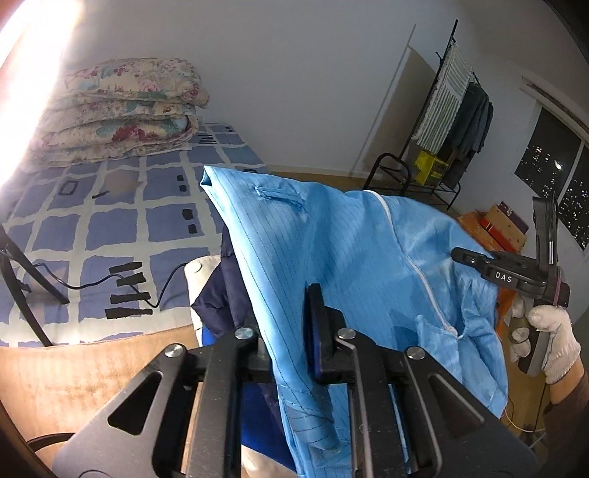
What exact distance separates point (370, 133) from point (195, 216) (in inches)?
68.79

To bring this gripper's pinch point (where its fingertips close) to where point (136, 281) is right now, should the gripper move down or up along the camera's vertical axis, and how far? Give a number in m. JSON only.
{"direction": "down", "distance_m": 0.040}

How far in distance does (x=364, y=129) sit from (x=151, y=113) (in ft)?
5.32

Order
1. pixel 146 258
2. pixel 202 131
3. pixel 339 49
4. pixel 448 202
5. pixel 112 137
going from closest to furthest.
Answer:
pixel 146 258, pixel 112 137, pixel 202 131, pixel 339 49, pixel 448 202

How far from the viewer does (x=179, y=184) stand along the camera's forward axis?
1.703ft

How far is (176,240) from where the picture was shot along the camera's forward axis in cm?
38.2

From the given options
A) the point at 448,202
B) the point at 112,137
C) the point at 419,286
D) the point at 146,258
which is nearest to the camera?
the point at 419,286

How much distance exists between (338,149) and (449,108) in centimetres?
103.6

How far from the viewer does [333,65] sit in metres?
1.13

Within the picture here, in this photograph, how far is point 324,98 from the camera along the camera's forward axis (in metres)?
1.30

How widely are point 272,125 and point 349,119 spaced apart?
639mm

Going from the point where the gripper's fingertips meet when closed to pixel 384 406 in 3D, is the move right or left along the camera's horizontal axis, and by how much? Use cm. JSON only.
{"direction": "right", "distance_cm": 2.3}

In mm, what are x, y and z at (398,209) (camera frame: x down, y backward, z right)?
(-25, -218, 108)

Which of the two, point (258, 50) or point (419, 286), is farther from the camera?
point (258, 50)

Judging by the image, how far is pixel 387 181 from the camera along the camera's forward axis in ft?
6.51

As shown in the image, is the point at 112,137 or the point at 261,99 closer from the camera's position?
the point at 112,137

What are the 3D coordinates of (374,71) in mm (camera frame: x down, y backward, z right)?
(-1202, -1278, 591)

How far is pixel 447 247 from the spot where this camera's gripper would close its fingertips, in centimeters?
20.9

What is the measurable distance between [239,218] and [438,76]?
5.890ft

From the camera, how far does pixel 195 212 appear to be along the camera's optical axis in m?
0.46

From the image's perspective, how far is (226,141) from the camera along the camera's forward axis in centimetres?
84.9

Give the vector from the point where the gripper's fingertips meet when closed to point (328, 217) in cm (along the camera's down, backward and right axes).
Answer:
(-4.7, -3.1, 2.5)

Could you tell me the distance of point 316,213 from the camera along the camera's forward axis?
0.15 meters

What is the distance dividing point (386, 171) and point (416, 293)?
1656mm

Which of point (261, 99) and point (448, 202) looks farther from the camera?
point (448, 202)

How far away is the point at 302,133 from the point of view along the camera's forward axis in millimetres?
1415

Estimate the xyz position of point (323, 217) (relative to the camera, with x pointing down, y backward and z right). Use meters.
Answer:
(-0.011, -0.157, 0.020)
